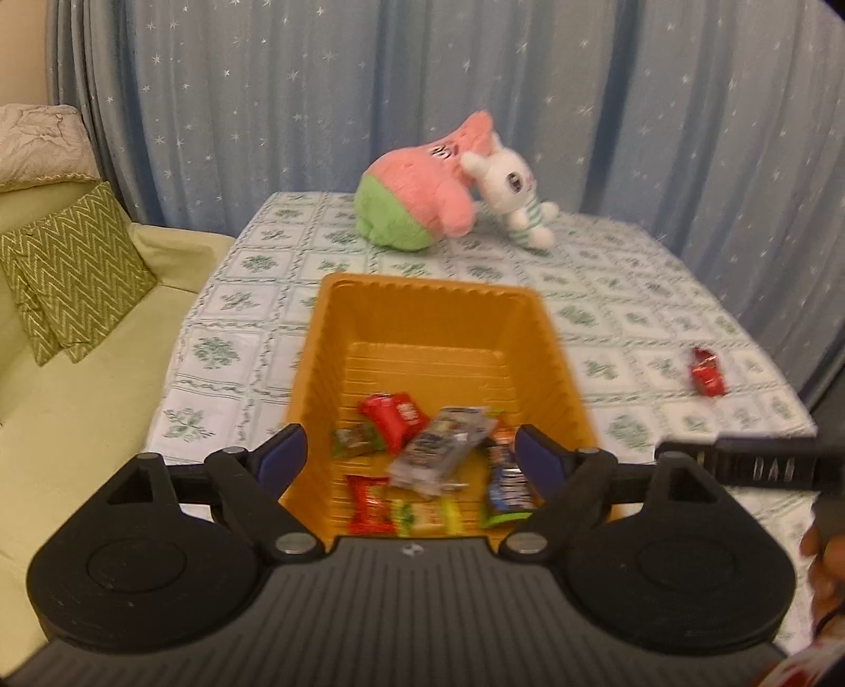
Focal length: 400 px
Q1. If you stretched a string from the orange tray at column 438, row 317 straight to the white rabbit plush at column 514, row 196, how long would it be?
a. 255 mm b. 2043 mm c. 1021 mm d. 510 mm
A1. a

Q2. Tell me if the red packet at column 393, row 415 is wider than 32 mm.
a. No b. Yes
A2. b

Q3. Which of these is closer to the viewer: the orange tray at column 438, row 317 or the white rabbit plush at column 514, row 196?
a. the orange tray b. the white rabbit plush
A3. a

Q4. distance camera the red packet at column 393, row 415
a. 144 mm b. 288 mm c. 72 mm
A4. b

